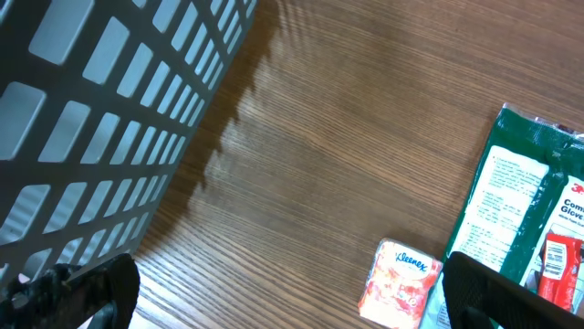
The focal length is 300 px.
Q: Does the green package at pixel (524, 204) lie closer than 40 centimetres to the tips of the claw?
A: Yes
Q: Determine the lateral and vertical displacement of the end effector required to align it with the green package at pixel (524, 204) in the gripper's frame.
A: 21.9 centimetres right, 8.3 centimetres down
